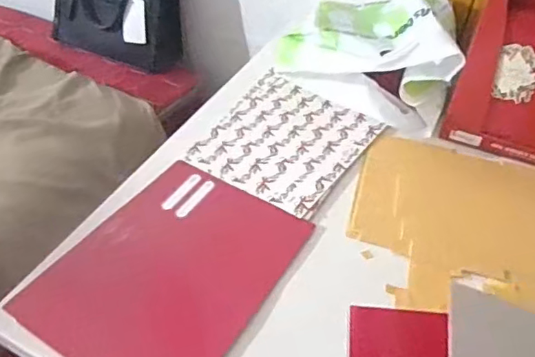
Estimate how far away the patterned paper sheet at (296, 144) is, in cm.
70.3
